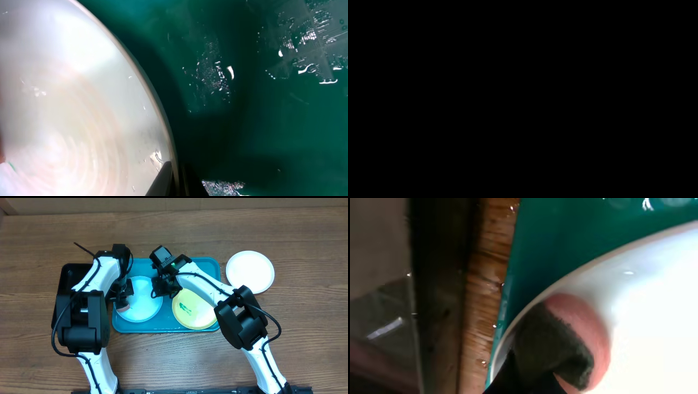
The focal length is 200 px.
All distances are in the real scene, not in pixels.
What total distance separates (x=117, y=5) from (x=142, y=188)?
9.0 centimetres

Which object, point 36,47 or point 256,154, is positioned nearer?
point 256,154

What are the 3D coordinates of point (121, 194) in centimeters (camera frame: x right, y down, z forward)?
(-2.9, 5.4, 11.3)

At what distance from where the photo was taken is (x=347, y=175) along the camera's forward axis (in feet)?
0.255

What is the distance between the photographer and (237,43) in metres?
0.080

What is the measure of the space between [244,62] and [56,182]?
0.134 m

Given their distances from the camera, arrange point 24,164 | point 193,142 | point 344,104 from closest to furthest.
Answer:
1. point 344,104
2. point 193,142
3. point 24,164

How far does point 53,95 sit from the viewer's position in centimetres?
11.5

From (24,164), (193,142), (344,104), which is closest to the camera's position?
(344,104)

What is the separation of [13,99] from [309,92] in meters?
0.159

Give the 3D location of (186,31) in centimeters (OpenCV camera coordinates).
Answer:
(0.5, -2.8, 8.5)

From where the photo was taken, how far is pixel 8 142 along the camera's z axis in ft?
0.446

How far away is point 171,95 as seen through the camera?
0.094 meters

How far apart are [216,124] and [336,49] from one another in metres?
0.052

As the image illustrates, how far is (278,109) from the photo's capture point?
0.080 meters

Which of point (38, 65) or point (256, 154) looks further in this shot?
point (38, 65)

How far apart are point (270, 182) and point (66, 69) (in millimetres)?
115

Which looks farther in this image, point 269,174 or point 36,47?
point 36,47

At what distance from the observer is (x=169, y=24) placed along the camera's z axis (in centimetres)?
8.6

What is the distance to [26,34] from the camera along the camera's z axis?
11.1cm

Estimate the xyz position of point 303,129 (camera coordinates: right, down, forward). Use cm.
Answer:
(5.1, 1.3, 7.9)

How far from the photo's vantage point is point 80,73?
4.17 inches

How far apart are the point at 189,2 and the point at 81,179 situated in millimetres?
115
